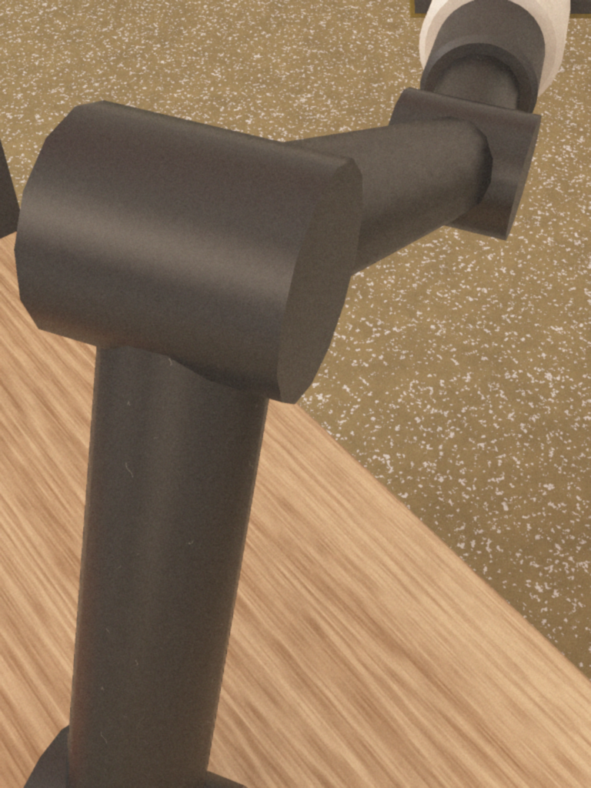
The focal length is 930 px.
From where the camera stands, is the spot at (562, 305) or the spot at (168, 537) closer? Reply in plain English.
Looking at the spot at (562, 305) and the spot at (168, 537), the camera sits closer to the spot at (168, 537).
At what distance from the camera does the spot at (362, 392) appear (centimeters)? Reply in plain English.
The distance between the lens and the spot at (362, 392) is 142 cm.
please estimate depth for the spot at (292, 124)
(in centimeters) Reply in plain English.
The camera is separated from the spot at (292, 124) by 187 cm.
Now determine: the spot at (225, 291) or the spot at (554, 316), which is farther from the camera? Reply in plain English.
Between the spot at (225, 291) and the spot at (554, 316), the object deeper in the scene is the spot at (554, 316).
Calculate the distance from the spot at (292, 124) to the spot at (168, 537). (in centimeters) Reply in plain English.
The spot at (168, 537) lies at a distance from the spot at (292, 124) of about 174 cm.
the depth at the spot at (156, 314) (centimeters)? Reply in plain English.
The spot at (156, 314) lies at roughly 20 cm from the camera.
